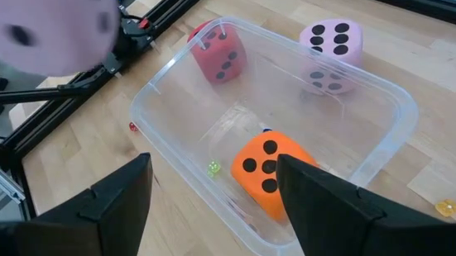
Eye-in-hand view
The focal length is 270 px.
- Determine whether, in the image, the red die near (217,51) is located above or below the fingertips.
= Above
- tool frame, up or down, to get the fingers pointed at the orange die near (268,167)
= down
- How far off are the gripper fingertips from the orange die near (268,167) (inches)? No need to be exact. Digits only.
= 8
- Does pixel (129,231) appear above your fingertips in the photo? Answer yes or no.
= No
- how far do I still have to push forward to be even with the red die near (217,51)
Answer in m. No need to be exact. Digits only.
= 0.32
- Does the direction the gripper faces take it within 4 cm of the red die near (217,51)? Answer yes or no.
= Yes
